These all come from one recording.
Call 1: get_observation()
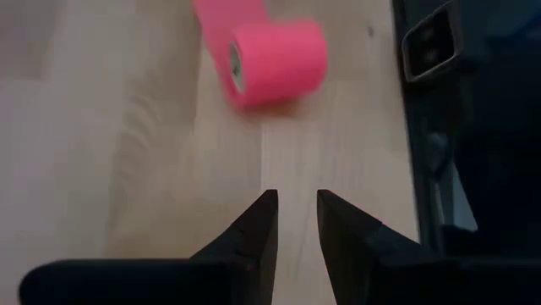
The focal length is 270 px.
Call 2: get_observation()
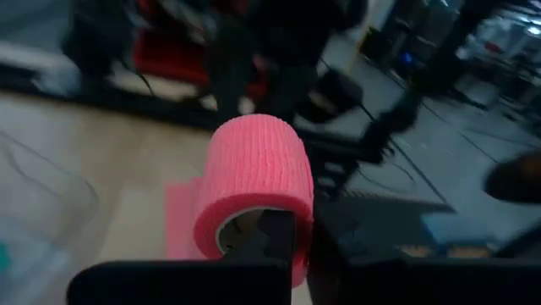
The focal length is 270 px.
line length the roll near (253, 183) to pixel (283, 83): 0.144 m
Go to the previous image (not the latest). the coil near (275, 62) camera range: 0.155 m
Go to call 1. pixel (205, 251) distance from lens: 0.062 m
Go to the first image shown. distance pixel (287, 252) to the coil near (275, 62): 0.116 m
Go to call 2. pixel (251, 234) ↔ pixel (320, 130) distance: 0.627 m
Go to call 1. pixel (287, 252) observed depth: 0.173 m
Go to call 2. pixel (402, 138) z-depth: 2.996 m
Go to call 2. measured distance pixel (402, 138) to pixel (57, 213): 3.173 m
